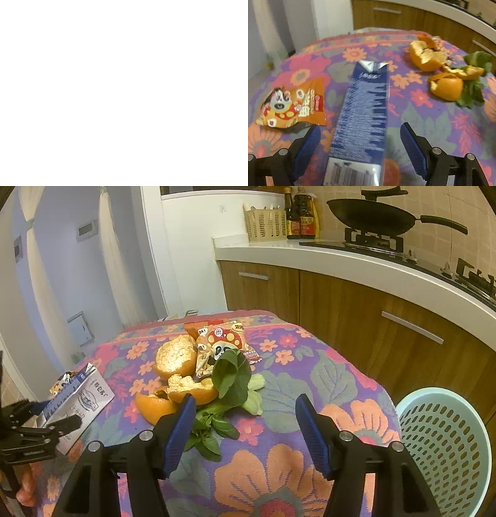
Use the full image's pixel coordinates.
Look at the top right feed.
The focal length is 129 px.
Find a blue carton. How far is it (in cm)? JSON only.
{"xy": [363, 125], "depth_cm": 9.0}
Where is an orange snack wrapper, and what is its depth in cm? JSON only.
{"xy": [291, 107], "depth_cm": 15.7}
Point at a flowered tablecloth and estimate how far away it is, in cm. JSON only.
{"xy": [434, 132], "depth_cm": 13.9}
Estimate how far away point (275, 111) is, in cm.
13.8
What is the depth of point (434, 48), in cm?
21.5
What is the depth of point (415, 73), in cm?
21.2
